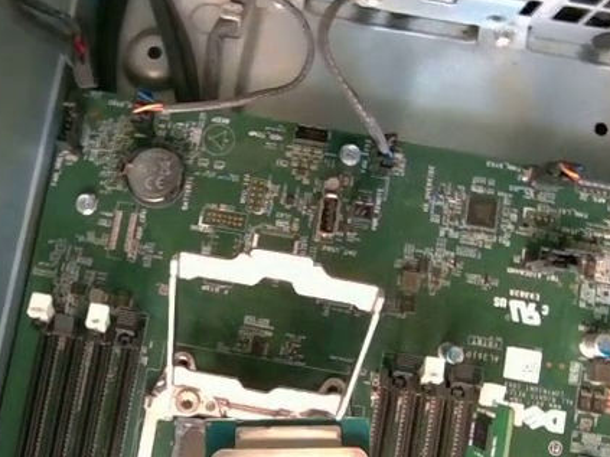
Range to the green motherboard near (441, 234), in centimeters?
22.2cm
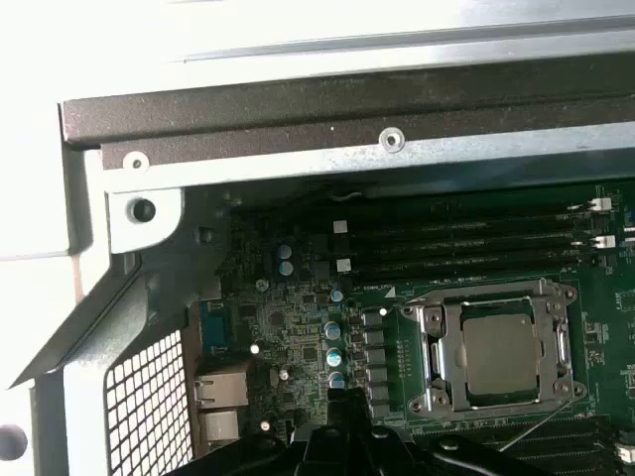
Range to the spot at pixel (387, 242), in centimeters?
22.5cm
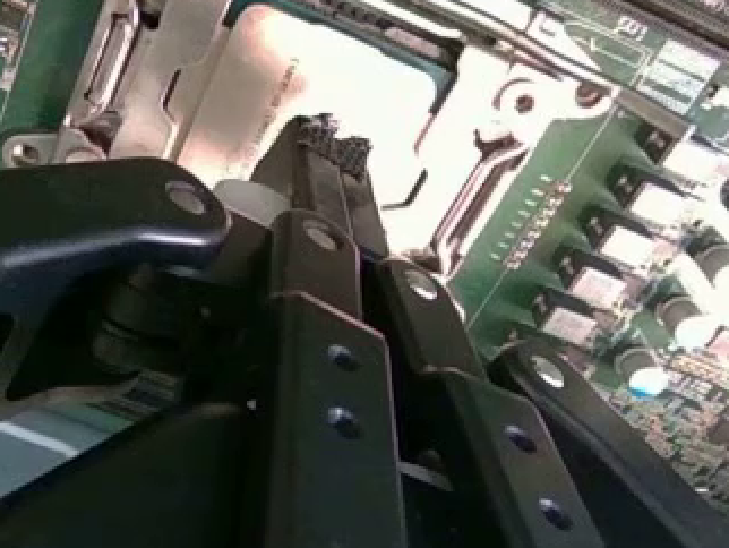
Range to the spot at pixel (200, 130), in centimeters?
16.7cm
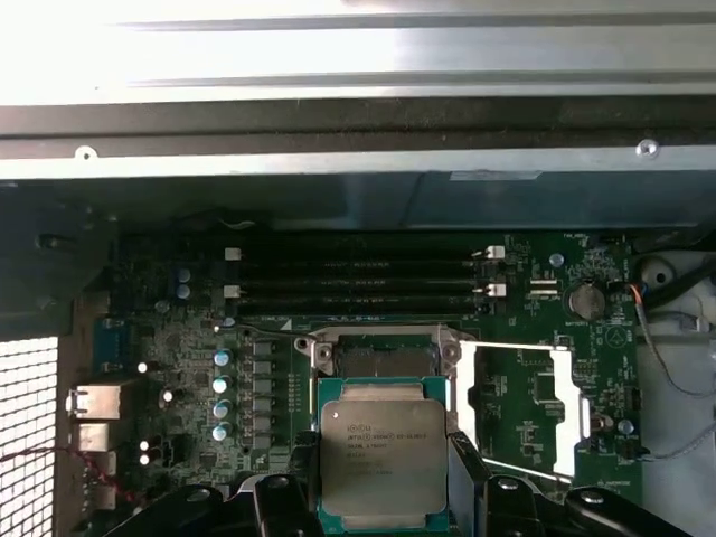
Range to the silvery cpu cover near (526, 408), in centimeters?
25.3cm
